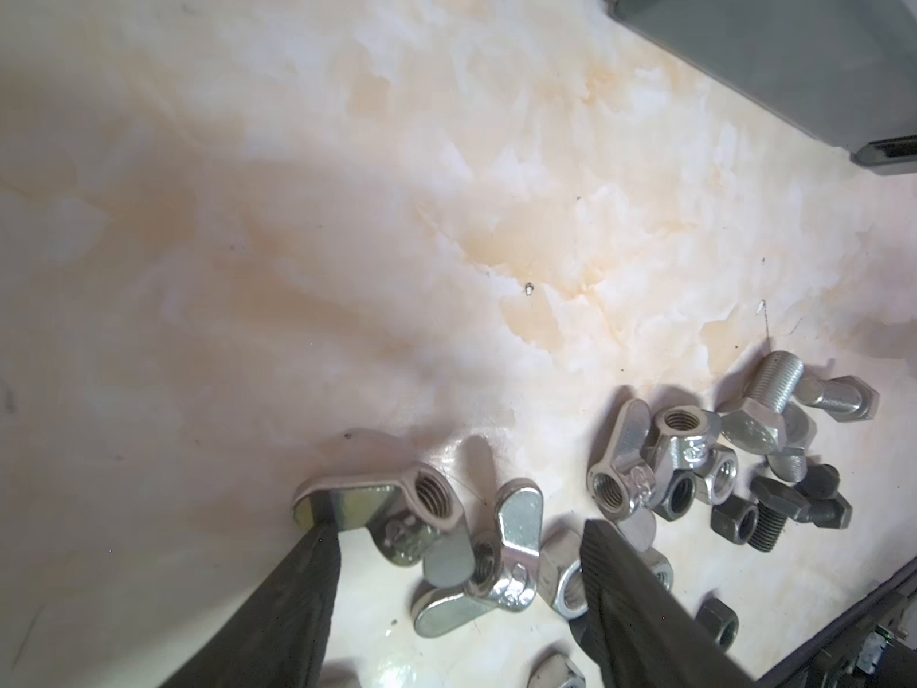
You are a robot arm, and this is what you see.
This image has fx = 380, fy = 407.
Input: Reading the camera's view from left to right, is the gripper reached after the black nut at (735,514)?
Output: No
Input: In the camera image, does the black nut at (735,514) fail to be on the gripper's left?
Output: Yes
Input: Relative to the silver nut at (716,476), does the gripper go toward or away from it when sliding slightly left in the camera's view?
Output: Away from
